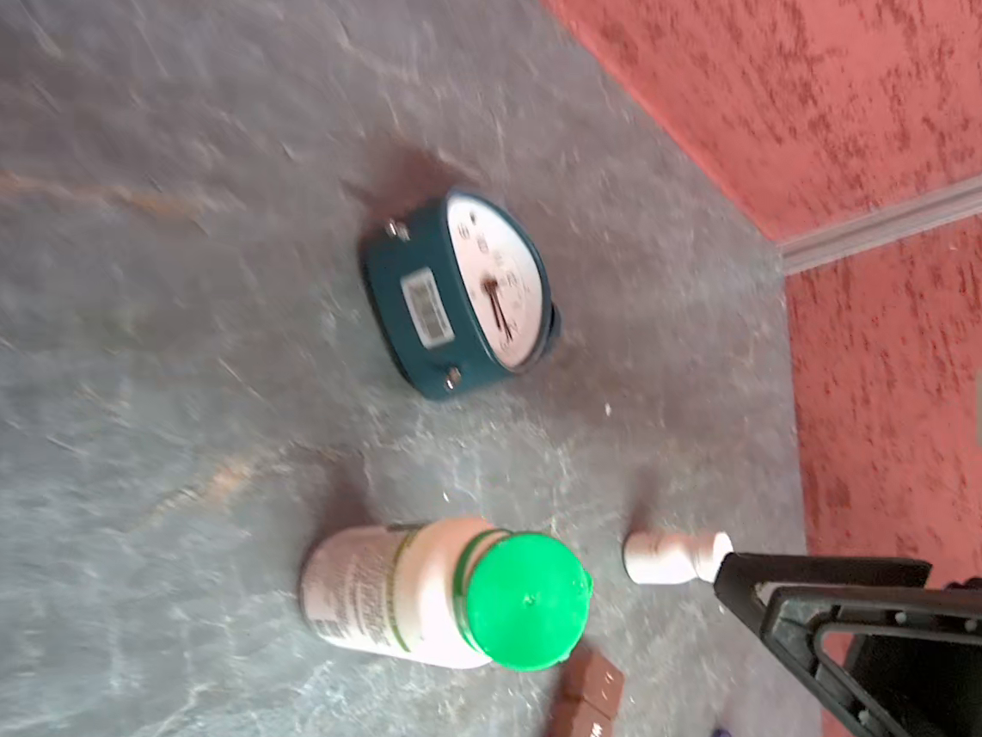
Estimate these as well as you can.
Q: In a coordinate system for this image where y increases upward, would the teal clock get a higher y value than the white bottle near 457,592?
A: yes
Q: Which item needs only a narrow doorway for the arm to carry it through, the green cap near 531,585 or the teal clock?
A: the green cap
